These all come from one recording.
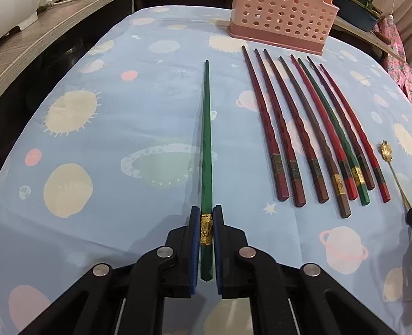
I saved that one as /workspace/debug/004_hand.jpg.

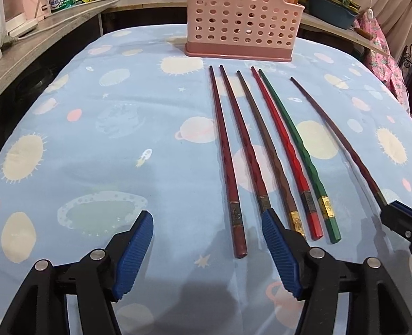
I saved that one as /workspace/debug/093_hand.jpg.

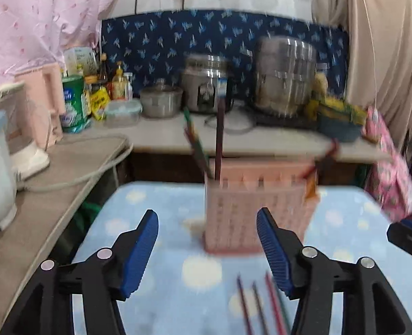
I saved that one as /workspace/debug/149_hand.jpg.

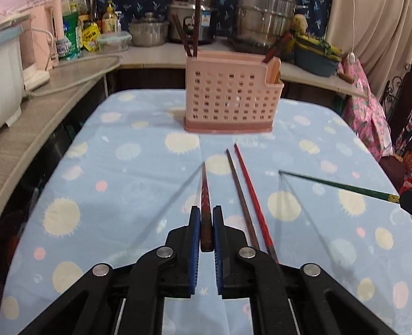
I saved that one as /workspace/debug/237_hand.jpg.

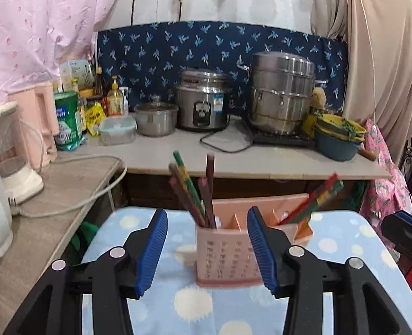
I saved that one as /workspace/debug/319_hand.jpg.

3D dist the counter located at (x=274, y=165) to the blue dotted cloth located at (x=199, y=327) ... 542 millimeters.
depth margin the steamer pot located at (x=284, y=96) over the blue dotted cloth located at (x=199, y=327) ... 462 millimeters.
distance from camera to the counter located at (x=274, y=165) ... 666 millimeters.
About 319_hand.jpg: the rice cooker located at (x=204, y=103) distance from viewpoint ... 812 millimeters.
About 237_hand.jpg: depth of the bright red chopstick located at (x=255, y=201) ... 283 millimeters.
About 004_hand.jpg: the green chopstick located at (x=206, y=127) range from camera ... 175 millimeters.
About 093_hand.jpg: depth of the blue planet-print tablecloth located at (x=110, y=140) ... 179 millimeters.
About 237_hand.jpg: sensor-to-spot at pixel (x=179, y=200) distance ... 280 millimeters.
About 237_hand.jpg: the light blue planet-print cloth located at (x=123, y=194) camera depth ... 276 millimeters.
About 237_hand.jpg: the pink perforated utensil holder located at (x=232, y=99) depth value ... 359 millimeters.
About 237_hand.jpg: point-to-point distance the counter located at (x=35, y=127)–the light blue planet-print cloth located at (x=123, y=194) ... 210 millimeters.
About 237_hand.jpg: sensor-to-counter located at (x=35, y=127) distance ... 269 millimeters.
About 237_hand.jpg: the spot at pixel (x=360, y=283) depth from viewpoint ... 190 millimeters.
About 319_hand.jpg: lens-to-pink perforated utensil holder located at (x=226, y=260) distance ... 282 millimeters.
